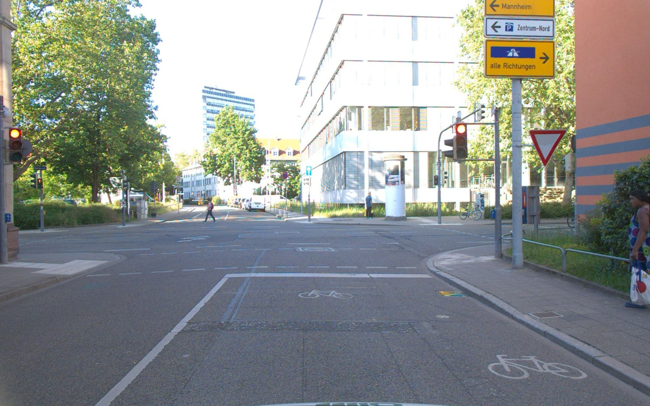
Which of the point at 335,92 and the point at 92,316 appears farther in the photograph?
the point at 335,92

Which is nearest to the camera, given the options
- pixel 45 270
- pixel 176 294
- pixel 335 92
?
pixel 176 294

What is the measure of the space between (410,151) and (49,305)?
4113 cm

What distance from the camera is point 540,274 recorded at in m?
10.4

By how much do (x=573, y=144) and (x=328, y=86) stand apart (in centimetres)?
4106

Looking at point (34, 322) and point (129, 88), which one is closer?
point (34, 322)

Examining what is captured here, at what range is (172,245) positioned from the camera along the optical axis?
18869mm

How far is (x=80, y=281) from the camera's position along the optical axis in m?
11.4

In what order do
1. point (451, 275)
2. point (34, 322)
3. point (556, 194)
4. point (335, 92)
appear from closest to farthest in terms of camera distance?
point (34, 322)
point (451, 275)
point (556, 194)
point (335, 92)

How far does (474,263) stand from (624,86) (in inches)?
272

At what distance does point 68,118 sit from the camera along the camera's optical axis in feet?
104

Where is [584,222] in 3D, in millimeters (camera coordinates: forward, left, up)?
(11578, -5380, -466)

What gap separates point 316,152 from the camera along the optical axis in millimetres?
71815

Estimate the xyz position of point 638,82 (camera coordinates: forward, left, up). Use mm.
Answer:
(14535, -8200, 2976)

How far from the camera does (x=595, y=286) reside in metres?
8.81

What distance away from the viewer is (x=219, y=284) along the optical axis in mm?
10023

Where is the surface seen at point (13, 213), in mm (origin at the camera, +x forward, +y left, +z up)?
(14488, 8407, -345)

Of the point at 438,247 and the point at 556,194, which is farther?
the point at 556,194

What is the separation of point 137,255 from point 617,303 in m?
13.0

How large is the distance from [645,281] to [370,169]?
40.4m

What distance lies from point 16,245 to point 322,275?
8.73 metres

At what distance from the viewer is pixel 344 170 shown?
47.5m

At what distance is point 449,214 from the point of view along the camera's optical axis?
40455mm
